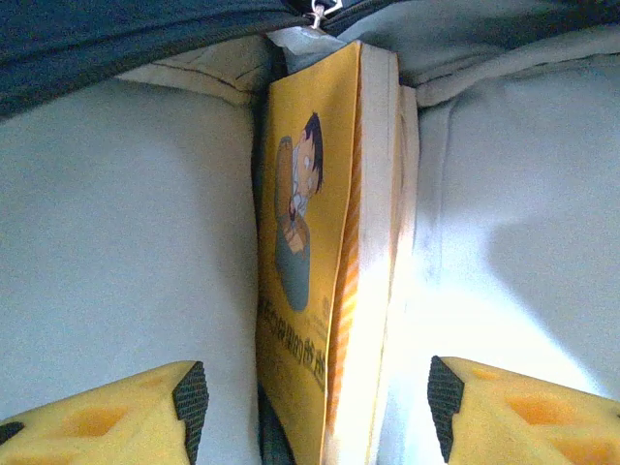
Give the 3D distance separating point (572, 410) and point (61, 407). 0.091 meters.
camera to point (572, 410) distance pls 0.065 meters.
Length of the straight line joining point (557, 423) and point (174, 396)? 0.071 meters.
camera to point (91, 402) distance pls 0.070 meters.
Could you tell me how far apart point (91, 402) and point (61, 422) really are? 0.007 meters.
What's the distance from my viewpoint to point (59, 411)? 0.066 meters.
